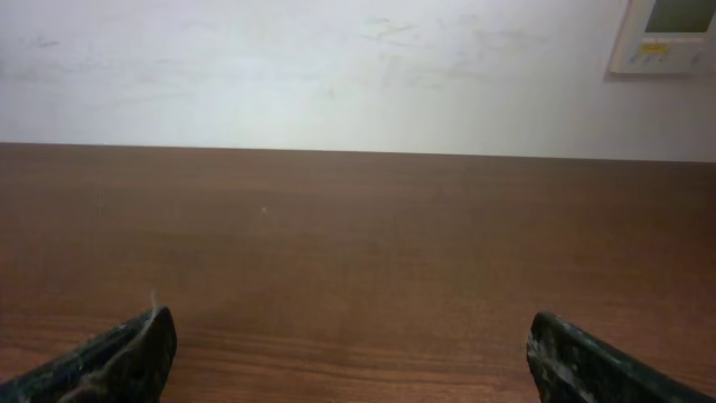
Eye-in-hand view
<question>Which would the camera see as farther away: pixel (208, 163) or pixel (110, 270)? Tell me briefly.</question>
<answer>In this photo, of pixel (208, 163) and pixel (110, 270), the more distant one is pixel (208, 163).</answer>
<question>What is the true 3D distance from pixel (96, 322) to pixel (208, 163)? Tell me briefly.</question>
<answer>The segment joining pixel (96, 322) and pixel (208, 163) has a length of 323 mm.</answer>
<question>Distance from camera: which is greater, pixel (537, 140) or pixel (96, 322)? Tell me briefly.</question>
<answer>Comparing pixel (537, 140) with pixel (96, 322), the object at greater depth is pixel (537, 140).</answer>
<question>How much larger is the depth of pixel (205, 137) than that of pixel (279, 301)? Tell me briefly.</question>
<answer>How much farther pixel (205, 137) is than pixel (279, 301) from the camera: 305 mm.</answer>
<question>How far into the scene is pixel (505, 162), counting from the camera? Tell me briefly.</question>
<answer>Pixel (505, 162) sits 593 mm from the camera.</answer>
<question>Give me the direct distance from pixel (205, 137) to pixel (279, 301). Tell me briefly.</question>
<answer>Measured point to point, pixel (205, 137) and pixel (279, 301) are 414 mm apart.</answer>
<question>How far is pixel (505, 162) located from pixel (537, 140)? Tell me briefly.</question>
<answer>As the crow flies, pixel (505, 162) to pixel (537, 140) is 68 mm.</answer>
